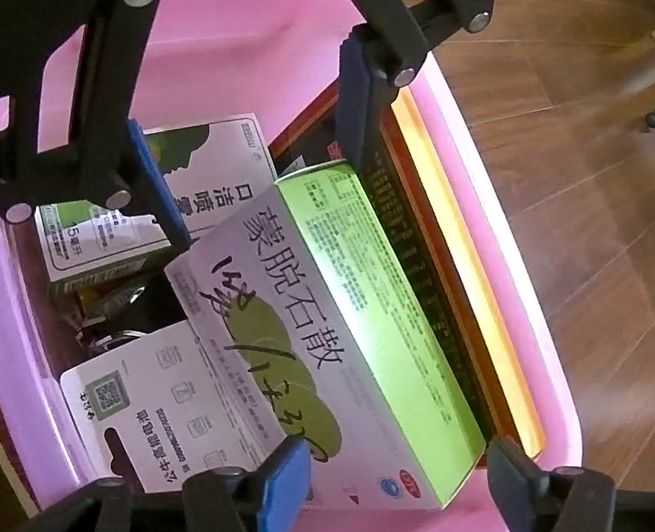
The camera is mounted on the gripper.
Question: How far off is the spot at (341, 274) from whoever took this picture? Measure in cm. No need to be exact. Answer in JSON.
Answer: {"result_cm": 17}

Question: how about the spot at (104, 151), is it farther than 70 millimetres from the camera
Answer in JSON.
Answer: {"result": true}

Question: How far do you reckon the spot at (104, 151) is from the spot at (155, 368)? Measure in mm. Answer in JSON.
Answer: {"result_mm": 109}

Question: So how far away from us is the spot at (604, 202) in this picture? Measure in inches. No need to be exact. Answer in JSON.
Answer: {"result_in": 35}

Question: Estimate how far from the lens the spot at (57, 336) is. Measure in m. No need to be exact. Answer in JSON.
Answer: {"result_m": 0.21}

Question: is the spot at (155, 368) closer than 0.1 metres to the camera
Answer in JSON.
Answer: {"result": false}

